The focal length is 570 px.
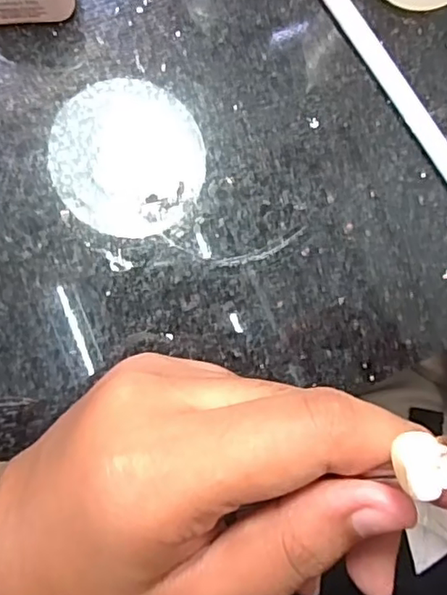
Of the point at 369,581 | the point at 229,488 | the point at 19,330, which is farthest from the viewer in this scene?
the point at 19,330

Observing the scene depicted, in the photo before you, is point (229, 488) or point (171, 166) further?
point (171, 166)

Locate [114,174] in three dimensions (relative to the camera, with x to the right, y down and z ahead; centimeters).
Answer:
(-4.3, -4.8, 21.7)

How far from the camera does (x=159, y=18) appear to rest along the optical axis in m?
0.22

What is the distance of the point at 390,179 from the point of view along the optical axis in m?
0.23

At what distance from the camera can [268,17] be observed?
22.5 cm

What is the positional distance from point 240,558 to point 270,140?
0.15 metres

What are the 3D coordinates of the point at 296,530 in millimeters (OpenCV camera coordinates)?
(15, 48, 131)

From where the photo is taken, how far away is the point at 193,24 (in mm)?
221

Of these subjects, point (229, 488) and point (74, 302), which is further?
point (74, 302)

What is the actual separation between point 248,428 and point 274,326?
10.5 cm

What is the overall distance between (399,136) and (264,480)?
0.16 m

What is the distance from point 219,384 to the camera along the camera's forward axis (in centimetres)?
14.2

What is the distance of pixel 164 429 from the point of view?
12.7 cm

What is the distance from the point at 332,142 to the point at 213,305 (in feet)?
0.27

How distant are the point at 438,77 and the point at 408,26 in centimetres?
2.5

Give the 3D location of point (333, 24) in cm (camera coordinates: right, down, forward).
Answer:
(4.6, -11.4, 22.8)

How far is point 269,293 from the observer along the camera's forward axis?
0.23 meters

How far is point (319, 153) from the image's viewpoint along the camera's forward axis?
0.23 m

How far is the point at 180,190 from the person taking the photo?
22.1 cm

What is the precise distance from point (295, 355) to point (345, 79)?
11.4 centimetres

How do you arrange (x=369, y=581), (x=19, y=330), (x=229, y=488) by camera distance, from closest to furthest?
(x=229, y=488) < (x=369, y=581) < (x=19, y=330)

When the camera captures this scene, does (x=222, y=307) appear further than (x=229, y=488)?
Yes
